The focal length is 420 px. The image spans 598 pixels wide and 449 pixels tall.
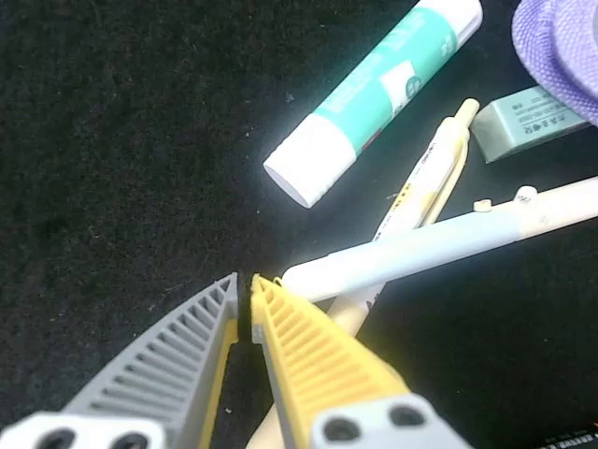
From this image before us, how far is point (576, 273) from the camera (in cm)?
14.0

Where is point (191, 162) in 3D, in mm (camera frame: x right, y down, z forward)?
(-32, -19, 140)

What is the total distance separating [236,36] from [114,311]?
0.10 m

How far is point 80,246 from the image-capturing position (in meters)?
0.14

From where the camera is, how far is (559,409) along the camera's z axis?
135mm

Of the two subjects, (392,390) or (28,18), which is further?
(28,18)

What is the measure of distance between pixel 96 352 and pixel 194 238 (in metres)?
0.05

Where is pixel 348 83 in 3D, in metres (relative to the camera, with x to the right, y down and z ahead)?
(0.018, -0.041, 0.129)

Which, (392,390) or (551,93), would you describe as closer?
(392,390)

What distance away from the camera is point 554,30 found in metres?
0.13

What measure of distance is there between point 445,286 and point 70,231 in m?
0.12

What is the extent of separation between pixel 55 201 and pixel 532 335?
0.16 metres

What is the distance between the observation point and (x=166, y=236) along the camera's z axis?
0.451 ft

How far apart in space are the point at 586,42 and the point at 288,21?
9.2cm

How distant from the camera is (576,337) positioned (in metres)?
0.14

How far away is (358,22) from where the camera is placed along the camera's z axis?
147 millimetres

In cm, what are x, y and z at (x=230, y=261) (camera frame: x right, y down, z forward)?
(-1.9, 1.4, 13.7)

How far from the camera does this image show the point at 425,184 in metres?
0.13

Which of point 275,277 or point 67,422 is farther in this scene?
point 275,277

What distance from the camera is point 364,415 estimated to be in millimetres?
74

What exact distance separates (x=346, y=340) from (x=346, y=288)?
0.03m
